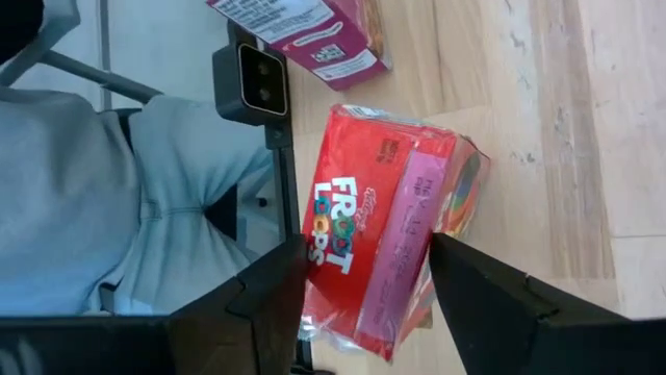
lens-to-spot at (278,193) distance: 10.4 inches
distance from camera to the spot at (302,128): 9.8 inches
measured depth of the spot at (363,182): 3.9 inches
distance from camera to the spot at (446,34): 8.0 inches
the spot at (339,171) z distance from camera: 4.0 inches
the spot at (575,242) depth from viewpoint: 6.9 inches
